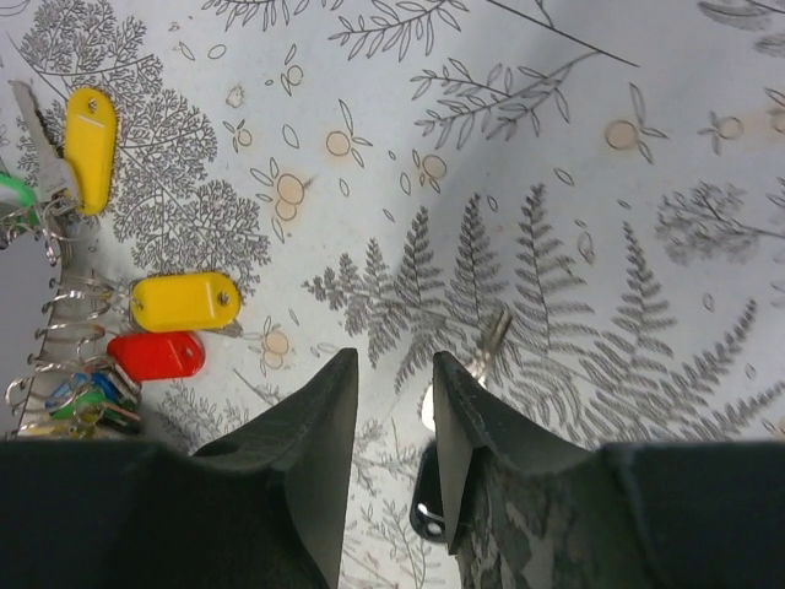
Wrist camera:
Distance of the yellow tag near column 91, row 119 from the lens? Maybe 18.0 cm.
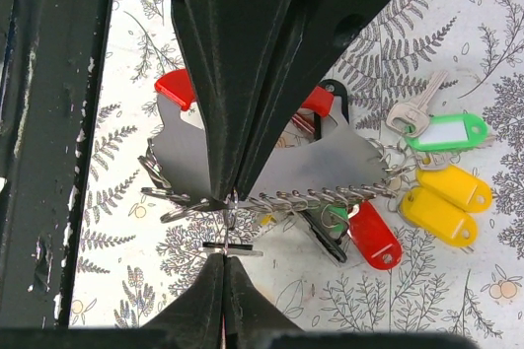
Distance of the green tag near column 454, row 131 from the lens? Maybe 23.6 cm.
